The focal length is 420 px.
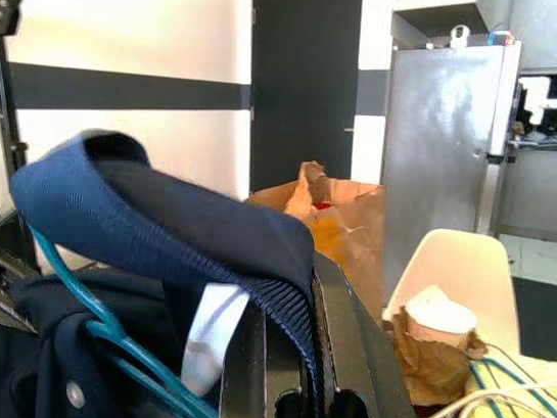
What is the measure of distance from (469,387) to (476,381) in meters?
0.013

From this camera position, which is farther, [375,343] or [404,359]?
[404,359]

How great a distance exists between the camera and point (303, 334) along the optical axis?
0.070 meters

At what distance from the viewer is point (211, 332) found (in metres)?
0.117

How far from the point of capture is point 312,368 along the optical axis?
2.65 inches

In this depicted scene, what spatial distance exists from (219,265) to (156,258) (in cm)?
1.2

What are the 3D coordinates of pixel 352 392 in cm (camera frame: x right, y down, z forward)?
(1.1, 2.8, 6.4)

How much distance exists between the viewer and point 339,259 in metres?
0.578

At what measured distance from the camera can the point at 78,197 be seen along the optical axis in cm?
8.2

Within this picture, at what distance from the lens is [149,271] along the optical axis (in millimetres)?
79

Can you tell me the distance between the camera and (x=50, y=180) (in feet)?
0.288

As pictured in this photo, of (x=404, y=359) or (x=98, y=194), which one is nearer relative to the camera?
(x=98, y=194)

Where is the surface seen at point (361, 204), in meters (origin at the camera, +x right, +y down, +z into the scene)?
(0.126, -0.007, 0.636)

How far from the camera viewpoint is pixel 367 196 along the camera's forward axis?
65.6cm

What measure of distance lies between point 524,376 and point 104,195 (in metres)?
0.642

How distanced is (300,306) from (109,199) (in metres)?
0.042

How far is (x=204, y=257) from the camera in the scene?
73 mm

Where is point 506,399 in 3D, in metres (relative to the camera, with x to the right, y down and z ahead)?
(0.284, 0.238, 0.524)

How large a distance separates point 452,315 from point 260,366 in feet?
1.910

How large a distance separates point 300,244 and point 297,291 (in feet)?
0.055
